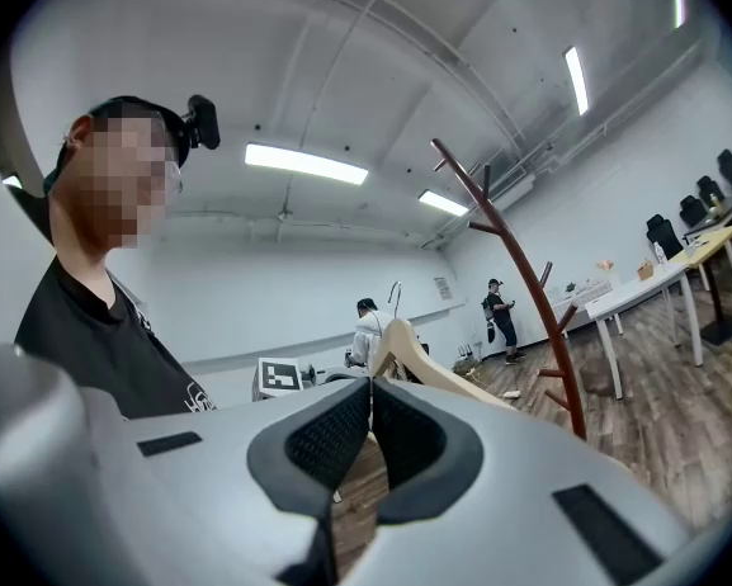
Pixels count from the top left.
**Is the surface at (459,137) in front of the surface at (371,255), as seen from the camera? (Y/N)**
Y

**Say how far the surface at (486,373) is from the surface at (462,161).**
3.80 m

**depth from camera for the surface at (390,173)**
2.52 m

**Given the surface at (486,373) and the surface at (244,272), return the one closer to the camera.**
the surface at (244,272)

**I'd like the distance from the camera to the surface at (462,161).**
2.55 m

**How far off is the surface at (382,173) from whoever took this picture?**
2.49 m

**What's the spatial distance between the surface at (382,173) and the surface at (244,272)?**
2.41 m

